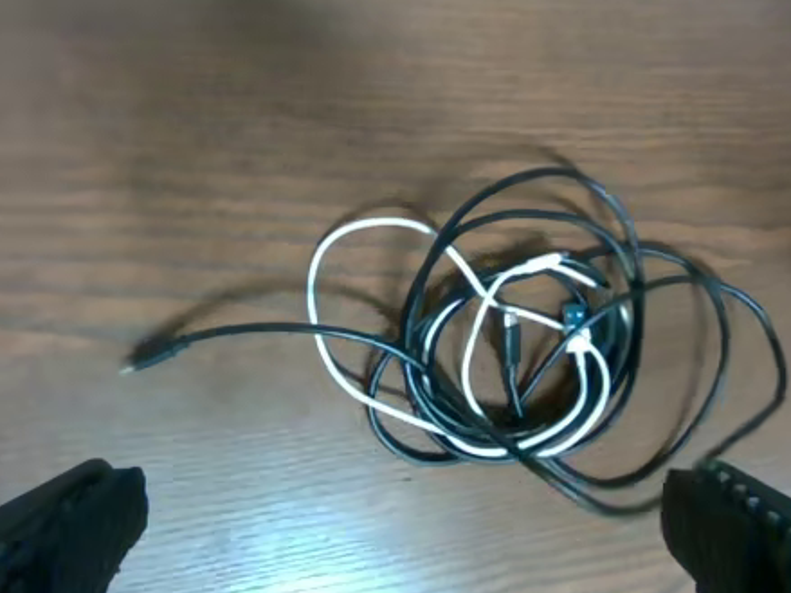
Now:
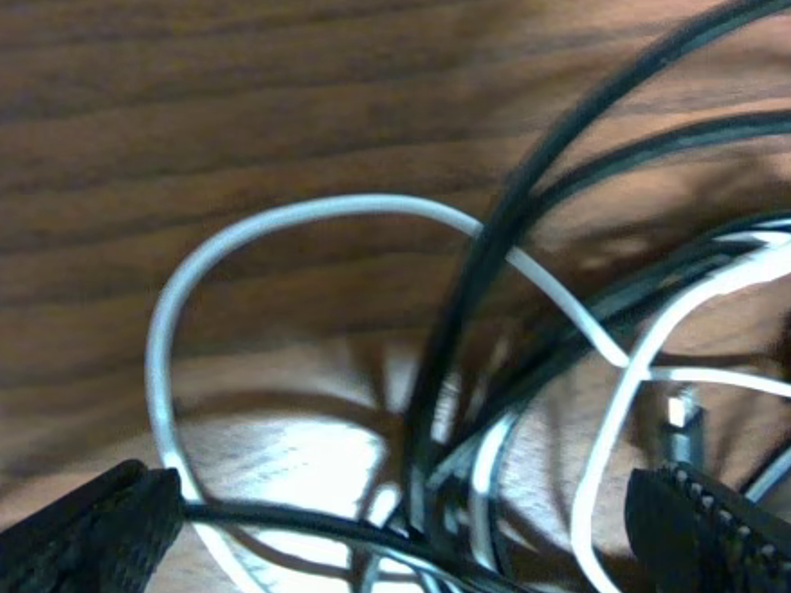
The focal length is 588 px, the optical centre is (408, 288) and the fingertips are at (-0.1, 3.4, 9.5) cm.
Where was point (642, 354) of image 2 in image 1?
[490, 292]
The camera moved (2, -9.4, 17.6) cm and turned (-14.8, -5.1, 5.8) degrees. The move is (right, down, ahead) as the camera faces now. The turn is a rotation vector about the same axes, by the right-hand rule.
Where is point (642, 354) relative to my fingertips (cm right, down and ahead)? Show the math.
In image 1: (490, 292)
Lens distortion: small
Without the rotation = (490, 292) rotated by (14.8, 5.1, -5.8) degrees = (540, 124)
Shift in y = 124 - 354 = -230 px
Pixels from centre = 124 - 288 = -164 px
Depth = (focal length × move down - pixels from centre × move ahead) / shift = (588 × (-9.4) - (-164) × 17.6) / (-230) = (-5527.2 - (-2886.4)) / (-230) = -2640.8 / (-230) = 11.5 cm
Right of the camera = (x - centre x) × depth / focal length = (642 - 408) × 11.5 / 588 = 4.6 cm
Down from the camera = (y - centre y) × depth / focal length = (354 - 288) × 11.5 / 588 = 1.3 cm
Offset = (right, down, depth) - fingertips = (4.6, 1.3, 11.5) - (-0.1, 3.4, 9.5) = (4.7, -2.1, 2.0) cm
Would closing now pinch that exact spot? no
